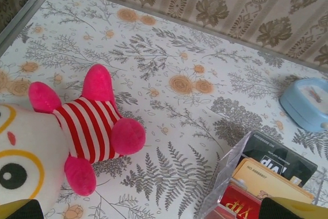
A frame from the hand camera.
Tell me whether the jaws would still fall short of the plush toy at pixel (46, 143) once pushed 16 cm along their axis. No
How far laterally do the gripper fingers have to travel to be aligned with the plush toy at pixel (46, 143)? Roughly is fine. Seen from the wrist camera, the plush toy at pixel (46, 143) is offset from the fingertips by 9 cm to the left.
